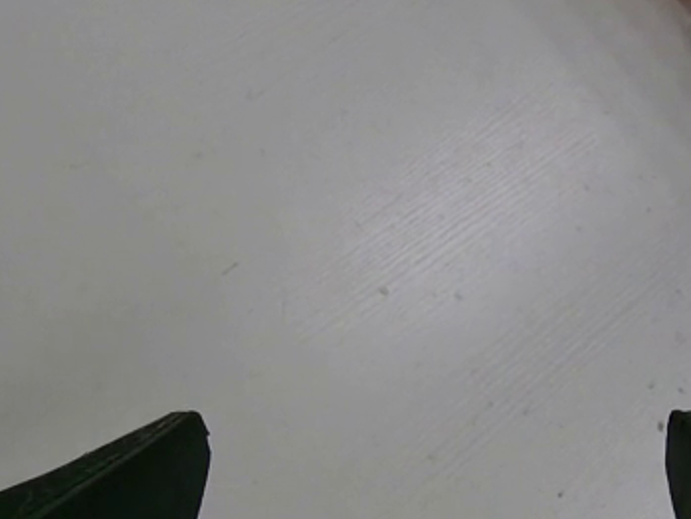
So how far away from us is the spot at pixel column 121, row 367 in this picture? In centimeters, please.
About 41.3 cm.
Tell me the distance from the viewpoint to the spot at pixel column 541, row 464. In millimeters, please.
About 400 mm.
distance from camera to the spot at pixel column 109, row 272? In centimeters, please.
About 42.5 cm.
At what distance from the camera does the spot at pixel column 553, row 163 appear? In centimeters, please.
About 44.3 cm.
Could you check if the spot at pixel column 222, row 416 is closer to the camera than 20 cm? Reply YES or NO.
NO.
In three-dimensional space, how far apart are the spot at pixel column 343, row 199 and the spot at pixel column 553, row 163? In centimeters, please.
About 12.2 cm.
